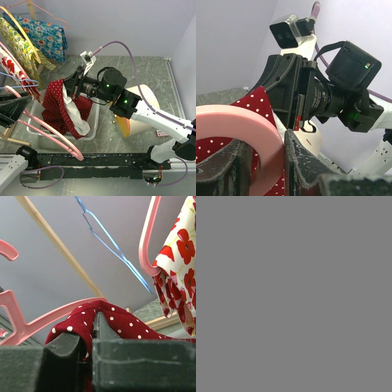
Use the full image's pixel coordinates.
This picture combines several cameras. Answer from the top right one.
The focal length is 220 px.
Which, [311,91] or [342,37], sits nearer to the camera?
[311,91]

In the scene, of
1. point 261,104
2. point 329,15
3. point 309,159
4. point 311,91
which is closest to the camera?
point 309,159

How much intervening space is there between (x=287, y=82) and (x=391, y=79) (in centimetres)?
66.0

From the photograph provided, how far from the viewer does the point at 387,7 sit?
0.79 meters

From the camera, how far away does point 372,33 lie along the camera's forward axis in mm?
833

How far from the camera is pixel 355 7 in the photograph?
2.784 ft

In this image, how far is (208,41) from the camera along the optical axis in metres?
0.87

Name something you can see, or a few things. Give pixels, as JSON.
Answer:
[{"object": "pink hanger", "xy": [212, 117]}]

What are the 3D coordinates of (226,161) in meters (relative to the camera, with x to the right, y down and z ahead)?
(-0.027, 0.025, 0.084)

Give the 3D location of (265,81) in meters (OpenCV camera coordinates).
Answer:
(-0.038, -0.022, 0.286)

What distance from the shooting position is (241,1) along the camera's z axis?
0.88m

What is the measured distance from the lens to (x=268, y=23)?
1.07 meters

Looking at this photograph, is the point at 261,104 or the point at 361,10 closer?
the point at 261,104

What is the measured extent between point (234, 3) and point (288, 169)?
36.01 inches

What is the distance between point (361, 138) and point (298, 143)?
0.88m

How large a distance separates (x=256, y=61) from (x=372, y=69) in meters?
0.91

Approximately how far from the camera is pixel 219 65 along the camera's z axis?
38.71 inches

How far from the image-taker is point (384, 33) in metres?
0.81
